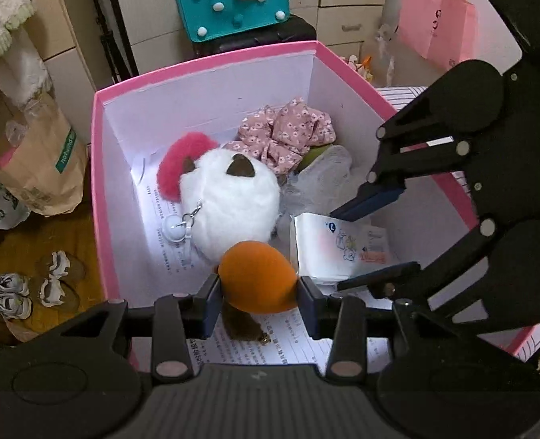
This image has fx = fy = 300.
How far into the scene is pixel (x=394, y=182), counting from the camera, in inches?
6.0 inches.
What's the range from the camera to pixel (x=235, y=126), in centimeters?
27.6 centimeters.
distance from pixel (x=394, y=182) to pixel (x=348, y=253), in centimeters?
5.2 centimeters.
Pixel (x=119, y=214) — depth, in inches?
6.8 inches.
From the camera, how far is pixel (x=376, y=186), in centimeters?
16.1 centimeters.
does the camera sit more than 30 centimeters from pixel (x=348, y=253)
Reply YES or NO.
NO.
